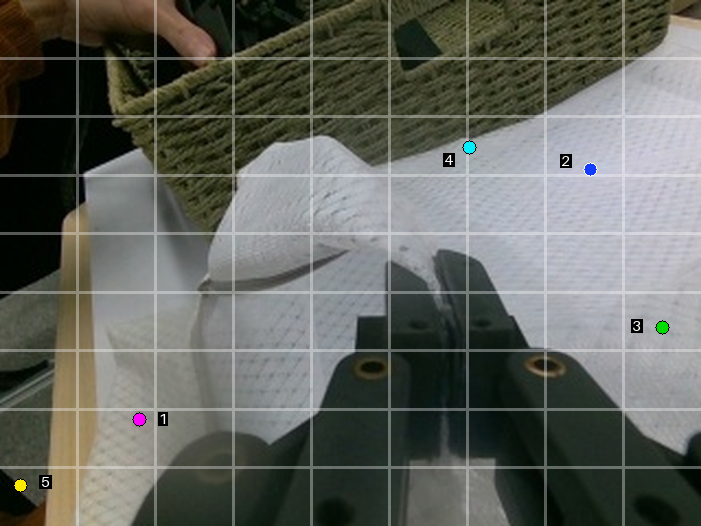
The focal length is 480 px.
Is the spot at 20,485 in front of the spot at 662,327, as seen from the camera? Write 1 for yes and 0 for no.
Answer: 0
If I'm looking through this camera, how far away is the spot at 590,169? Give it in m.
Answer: 0.281
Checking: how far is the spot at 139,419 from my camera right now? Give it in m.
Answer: 0.243
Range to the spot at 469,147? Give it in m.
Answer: 0.324
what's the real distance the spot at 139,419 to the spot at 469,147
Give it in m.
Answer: 0.258
